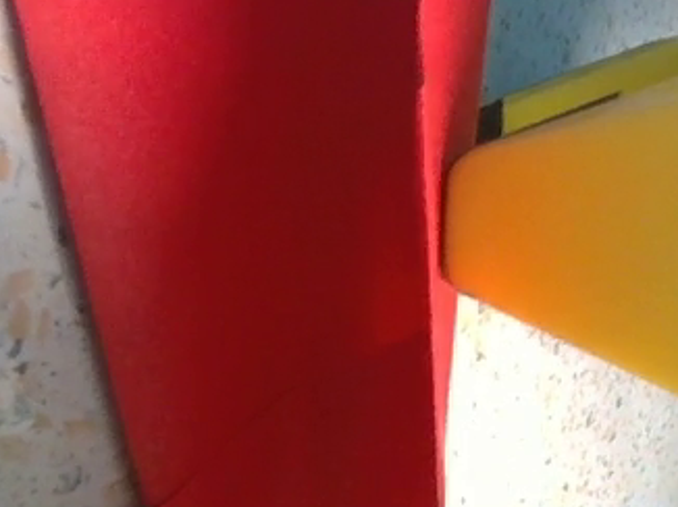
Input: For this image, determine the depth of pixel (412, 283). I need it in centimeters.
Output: Looks like 8.7cm.
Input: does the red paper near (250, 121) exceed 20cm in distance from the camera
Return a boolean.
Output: false
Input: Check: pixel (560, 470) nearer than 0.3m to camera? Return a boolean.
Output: true
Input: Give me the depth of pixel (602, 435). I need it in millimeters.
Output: 226mm from the camera.
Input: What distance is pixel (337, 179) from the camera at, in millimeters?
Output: Pixel (337, 179) sits about 84mm away.
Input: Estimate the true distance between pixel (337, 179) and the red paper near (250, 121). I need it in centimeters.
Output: Just about 1.0cm.
